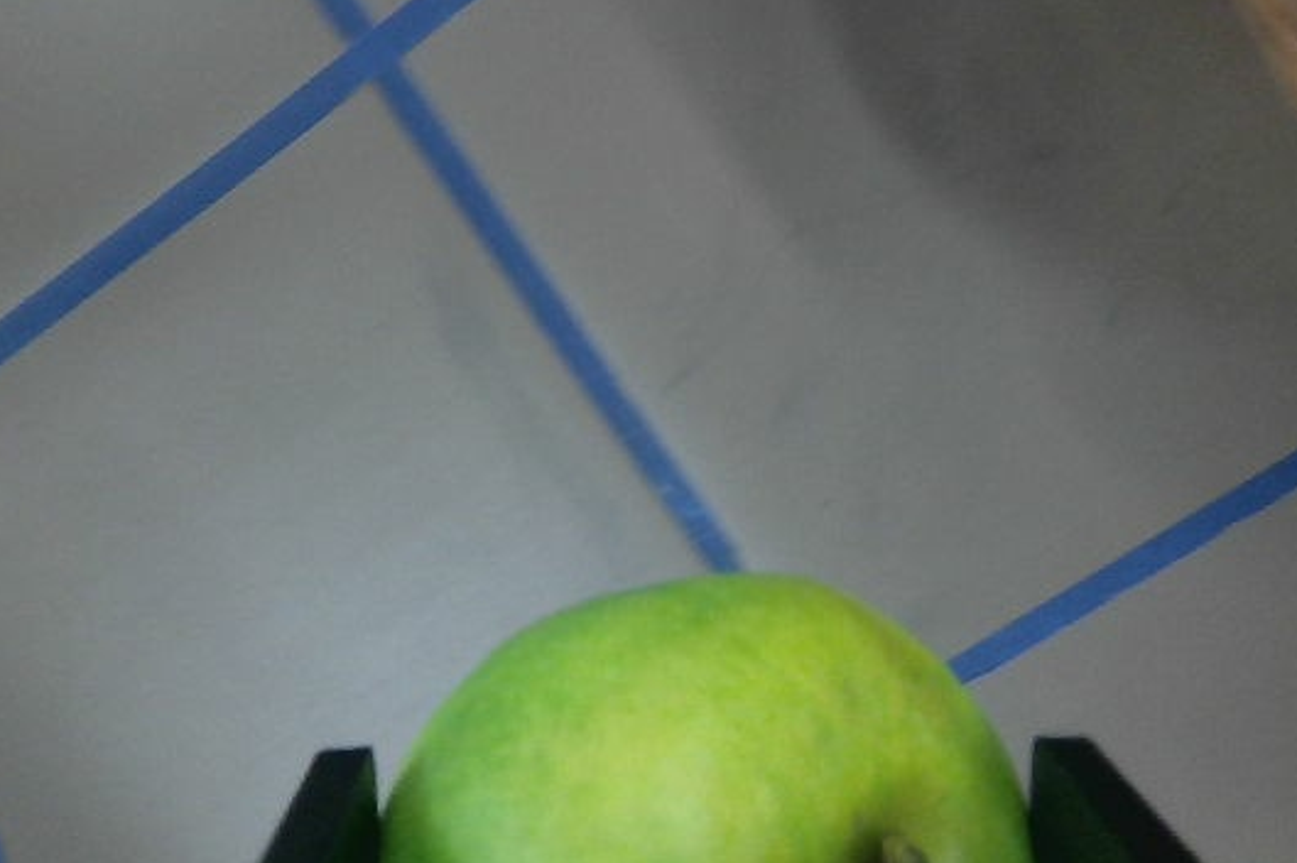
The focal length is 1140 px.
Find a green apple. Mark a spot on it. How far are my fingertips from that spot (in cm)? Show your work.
Where the fingertips would meet: at (696, 776), depth ≈ 16.0 cm
Green apple: at (724, 763), depth ≈ 12.4 cm
Ahead = object depth - fingertip depth = 12.4 - 16.0 = -3.6 cm
Right of the fingertips ≈ 0.0 cm
Down from the fingertips ≈ -1.4 cm
Straight-line distance = √(ahead² + right² + down²) = √((-3.6)² + 0.0² + (-1.4)²) = 3.9 cm
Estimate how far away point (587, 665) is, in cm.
13.6
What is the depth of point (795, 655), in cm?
13.4
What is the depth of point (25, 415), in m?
0.324
